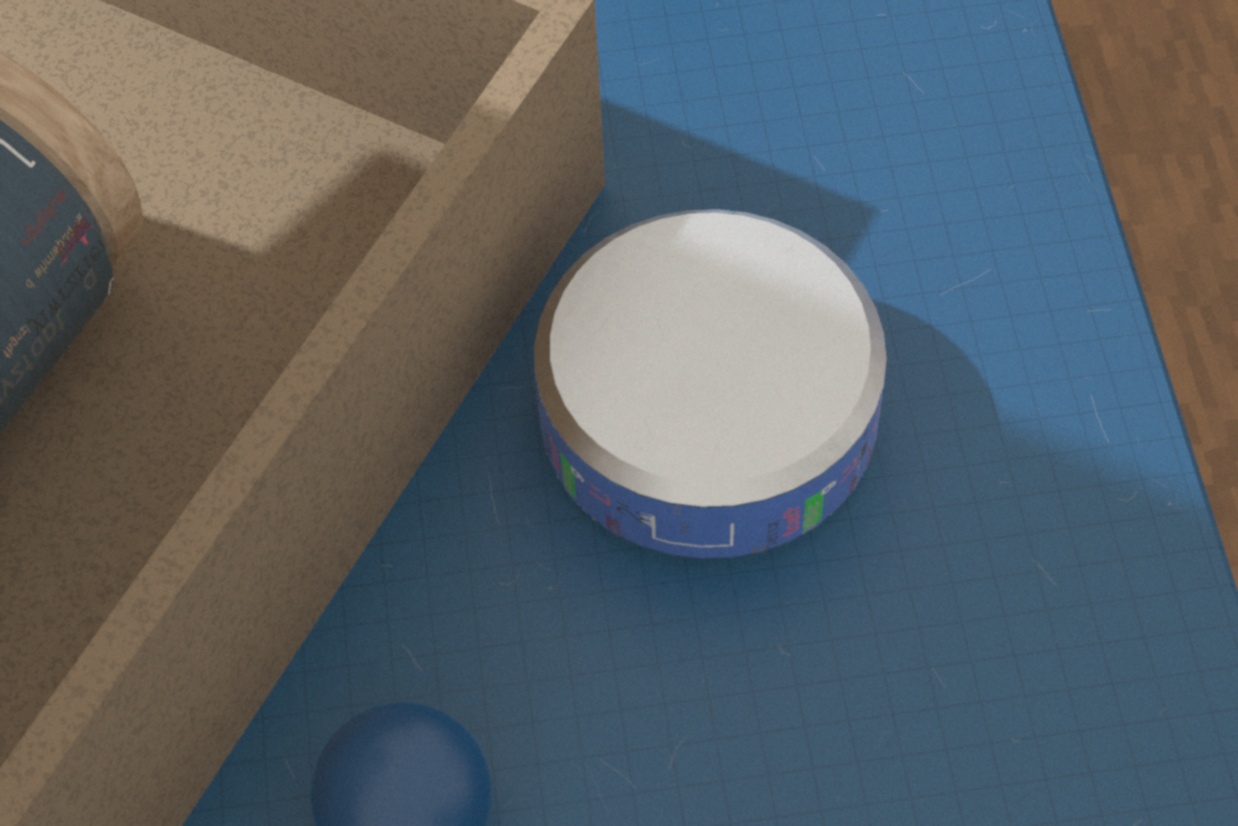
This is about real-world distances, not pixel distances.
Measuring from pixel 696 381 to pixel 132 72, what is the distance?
0.203 meters

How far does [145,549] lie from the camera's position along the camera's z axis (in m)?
0.538

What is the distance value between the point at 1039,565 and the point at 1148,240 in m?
1.180

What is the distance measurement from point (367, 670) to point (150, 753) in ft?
0.219

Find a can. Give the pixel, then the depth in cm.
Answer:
(709, 383), 52.1 cm

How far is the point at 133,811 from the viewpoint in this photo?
0.476 meters

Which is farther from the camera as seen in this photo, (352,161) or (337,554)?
(352,161)

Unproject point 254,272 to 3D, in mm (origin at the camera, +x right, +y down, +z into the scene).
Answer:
(-96, -37, 580)

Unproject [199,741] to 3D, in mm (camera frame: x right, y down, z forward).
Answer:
(-94, 74, 494)

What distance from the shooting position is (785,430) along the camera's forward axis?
20.21 inches

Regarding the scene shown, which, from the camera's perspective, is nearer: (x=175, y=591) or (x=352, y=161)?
(x=175, y=591)

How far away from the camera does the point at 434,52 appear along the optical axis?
22.31 inches

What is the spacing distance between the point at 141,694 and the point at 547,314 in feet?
0.461

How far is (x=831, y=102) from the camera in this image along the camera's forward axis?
0.608 m

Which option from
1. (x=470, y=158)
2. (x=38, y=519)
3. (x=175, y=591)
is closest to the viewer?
(x=175, y=591)

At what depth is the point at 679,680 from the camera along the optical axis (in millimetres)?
520

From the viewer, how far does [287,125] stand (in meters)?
0.605

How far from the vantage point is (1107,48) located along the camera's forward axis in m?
1.758
